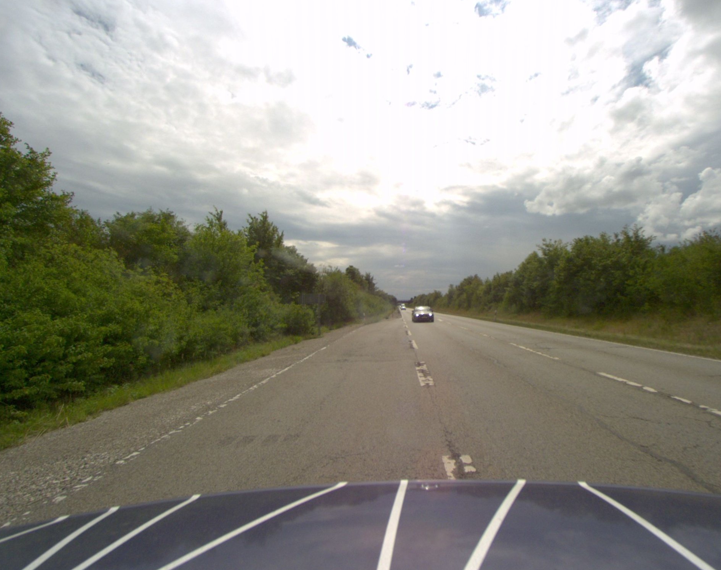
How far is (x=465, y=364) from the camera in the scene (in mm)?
9186

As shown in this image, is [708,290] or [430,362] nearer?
[430,362]

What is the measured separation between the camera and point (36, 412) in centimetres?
649

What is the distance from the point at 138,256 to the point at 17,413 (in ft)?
30.7

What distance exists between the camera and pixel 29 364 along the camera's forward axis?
271 inches

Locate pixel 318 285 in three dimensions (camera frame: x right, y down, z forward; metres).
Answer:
(-3.36, 0.11, 31.12)

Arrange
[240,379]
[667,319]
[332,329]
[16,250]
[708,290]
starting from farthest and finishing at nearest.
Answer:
[332,329] → [667,319] → [708,290] → [16,250] → [240,379]

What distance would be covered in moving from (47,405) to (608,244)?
2845cm

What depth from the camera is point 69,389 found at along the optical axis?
715 centimetres

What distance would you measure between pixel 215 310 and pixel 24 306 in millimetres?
8852

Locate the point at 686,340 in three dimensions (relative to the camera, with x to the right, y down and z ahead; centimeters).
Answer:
(1278, 212, 1186)

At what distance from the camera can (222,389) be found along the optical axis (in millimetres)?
8282

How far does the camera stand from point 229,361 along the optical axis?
12233 millimetres

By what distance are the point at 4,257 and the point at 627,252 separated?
26138 millimetres

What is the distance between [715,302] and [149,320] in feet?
66.3

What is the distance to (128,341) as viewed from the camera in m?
8.87

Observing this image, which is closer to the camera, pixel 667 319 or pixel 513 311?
pixel 667 319

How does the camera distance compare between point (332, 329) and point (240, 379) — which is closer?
point (240, 379)

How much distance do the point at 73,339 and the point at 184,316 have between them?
6112mm

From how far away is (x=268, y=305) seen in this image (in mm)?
21265

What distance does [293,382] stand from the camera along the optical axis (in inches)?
312

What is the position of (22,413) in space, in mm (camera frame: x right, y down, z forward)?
(-5939, 2320, 6916)

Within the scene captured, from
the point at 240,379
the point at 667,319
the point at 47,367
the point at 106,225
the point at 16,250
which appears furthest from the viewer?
the point at 106,225
